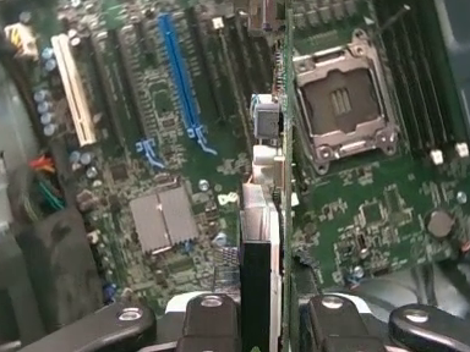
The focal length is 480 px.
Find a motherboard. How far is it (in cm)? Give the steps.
Location: (152, 80)
Edges: (39, 163), (449, 71)
Size in the image = √((449 − 39)² + (163 − 71)²) = 420 px
Physical size ≈ 31.9 cm
Distance from the camera = focal length × physical size / size in the image = 480 × 31.9 / 420 = 36.5 cm
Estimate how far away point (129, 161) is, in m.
0.38
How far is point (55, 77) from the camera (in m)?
0.37
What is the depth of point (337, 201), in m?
0.38
